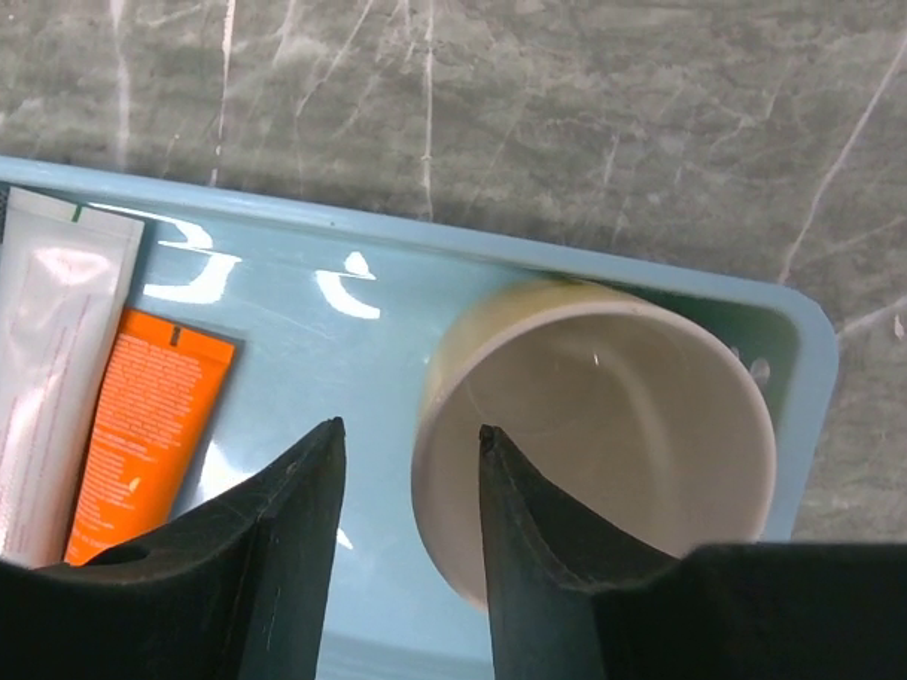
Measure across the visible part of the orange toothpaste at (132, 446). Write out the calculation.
Physical size: about 3.6 cm
Edge pixels: (92, 432), (187, 465)
Size in the image = sqrt((187 - 92)^2 + (465 - 432)^2) = 101 px
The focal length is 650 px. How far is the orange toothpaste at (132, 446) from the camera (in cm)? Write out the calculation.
Distance from the camera = focal length * physical size / size in the image = 650 * 3.6 / 101 = 23.2 cm
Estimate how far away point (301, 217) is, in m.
0.152
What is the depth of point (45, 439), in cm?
22.9
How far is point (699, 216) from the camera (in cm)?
23.1
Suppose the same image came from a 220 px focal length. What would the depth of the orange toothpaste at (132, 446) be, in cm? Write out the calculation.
Distance from the camera = focal length * physical size / size in the image = 220 * 3.6 / 101 = 7.8 cm
